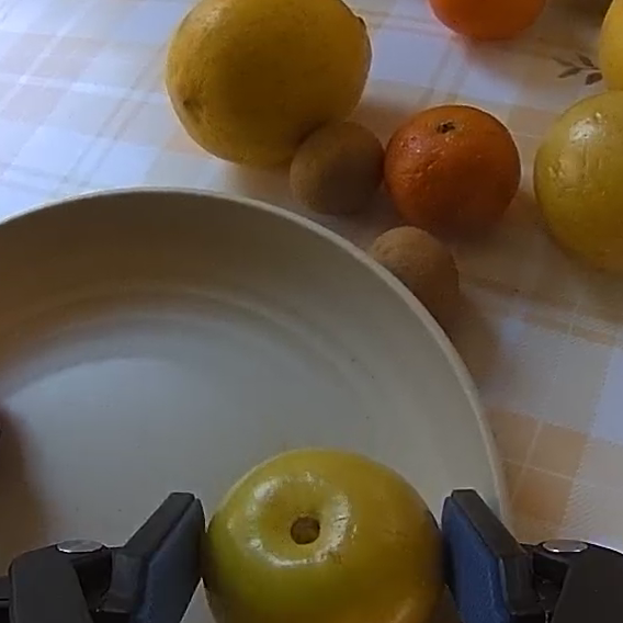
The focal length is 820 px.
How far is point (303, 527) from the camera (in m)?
0.129
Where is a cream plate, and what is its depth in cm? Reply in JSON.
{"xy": [162, 339], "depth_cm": 22.0}
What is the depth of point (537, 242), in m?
0.224
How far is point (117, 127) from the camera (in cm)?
27.8
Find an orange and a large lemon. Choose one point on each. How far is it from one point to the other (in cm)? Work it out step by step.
Orange: at (449, 156), depth ~ 21.0 cm
Large lemon: at (265, 57), depth ~ 21.6 cm
Difference across the image ~ 5.6 cm
Depth difference = 21.6 - 21.0 = 0.6 cm
Total distance = sqrt(difference across the image**2 + depth difference**2) = sqrt(5.6**2 + 0.6**2) = 5.6 cm
